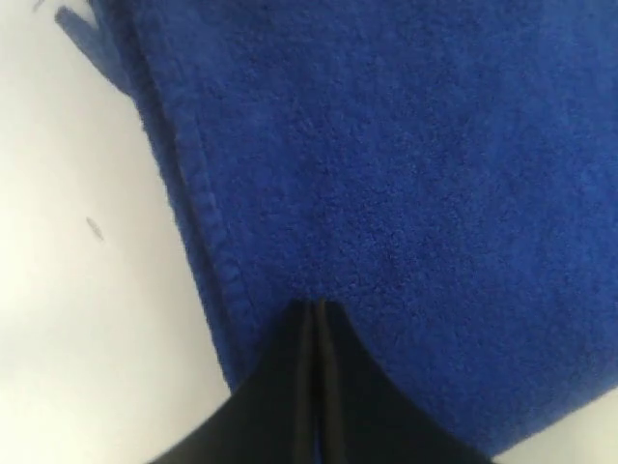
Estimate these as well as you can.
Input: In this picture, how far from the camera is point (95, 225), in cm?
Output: 12.3 cm
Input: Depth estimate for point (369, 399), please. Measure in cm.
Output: 7.5 cm
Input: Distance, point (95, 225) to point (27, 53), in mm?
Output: 45 mm
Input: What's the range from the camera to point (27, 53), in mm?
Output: 117 mm
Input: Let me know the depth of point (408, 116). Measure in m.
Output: 0.128 m
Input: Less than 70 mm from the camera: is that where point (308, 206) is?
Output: No
